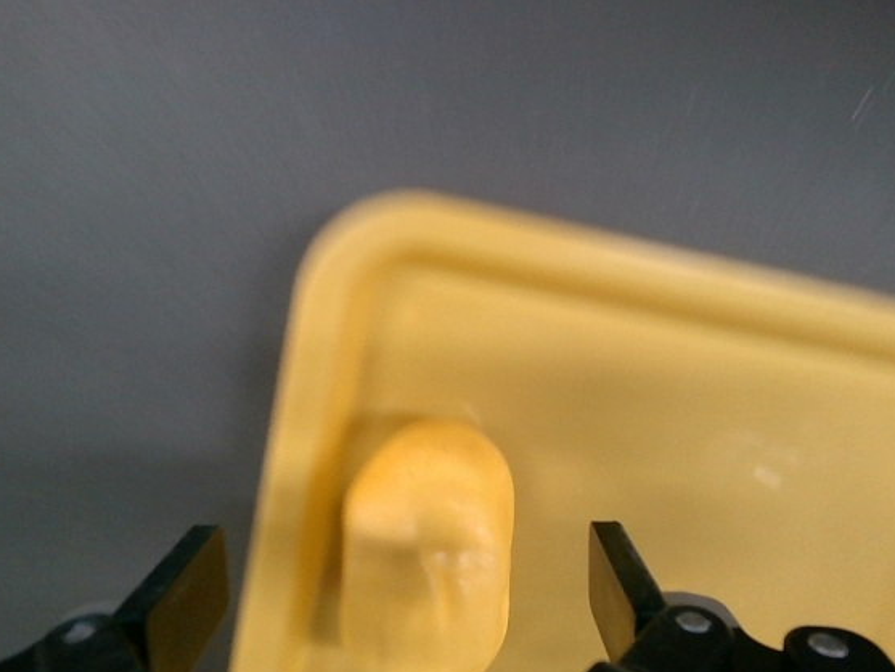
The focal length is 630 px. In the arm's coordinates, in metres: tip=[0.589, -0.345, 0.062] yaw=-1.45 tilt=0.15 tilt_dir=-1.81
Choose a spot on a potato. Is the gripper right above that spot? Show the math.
Potato: at (428, 557)
Spot straight below the gripper: (404, 531)
Gap right in the image ≈ 0.006 m
Gap up in the image ≈ -0.007 m
Image right, in the arm's axes = (cos(yaw), sin(yaw)) = (cos(-1.45), sin(-1.45)) = (0.121, -0.993)
Image up, in the arm's axes = (-sin(yaw), cos(yaw)) = (0.993, 0.121)
Move = gap right × image right + gap up × image up = 0.006 × (0.121, -0.993) + (-0.007) × (0.993, 0.121) = (-0.006, -0.007) m
Target = tip + move = (0.589, -0.345) + (-0.006, -0.007) = (0.583, -0.352) m
Length of the move = √((-0.006)² + (-0.007)²) = 0.009 m
Lined up (within 0.02 m)? 0.009 < 0.02, so yes
